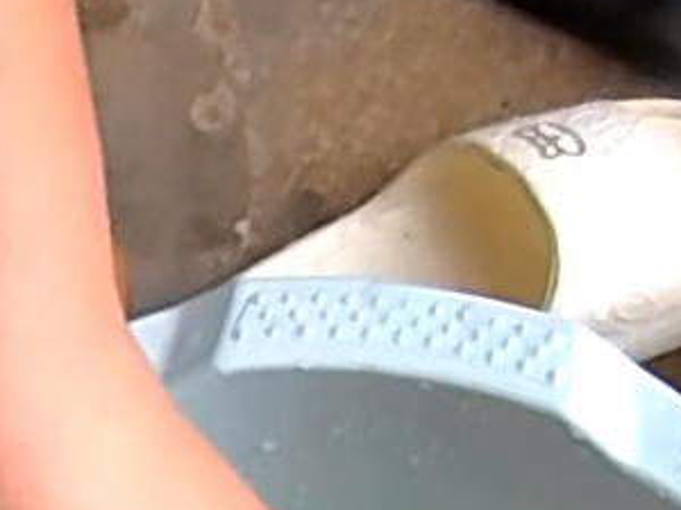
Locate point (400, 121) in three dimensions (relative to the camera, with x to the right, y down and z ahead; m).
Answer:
(0.026, -0.057, 0.571)

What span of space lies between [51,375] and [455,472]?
15.8cm

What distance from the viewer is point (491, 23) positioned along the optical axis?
0.594 metres

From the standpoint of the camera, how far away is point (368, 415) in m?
0.363

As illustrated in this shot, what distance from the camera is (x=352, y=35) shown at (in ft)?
1.971

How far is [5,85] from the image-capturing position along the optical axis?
0.802 feet

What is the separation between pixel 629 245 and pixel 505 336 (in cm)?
13.7

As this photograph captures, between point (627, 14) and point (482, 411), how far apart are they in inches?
10.06

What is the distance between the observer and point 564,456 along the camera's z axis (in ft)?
1.120

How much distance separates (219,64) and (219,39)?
13 mm

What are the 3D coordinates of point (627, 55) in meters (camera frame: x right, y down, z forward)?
(0.124, -0.086, 0.566)

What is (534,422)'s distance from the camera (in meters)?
0.339

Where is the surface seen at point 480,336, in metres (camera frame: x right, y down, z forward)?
(0.036, 0.021, 0.345)

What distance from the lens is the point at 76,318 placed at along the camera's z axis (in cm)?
24.4

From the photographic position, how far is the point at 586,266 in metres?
0.455

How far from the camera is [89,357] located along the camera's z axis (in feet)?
0.801

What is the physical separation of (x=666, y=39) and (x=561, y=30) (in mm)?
59
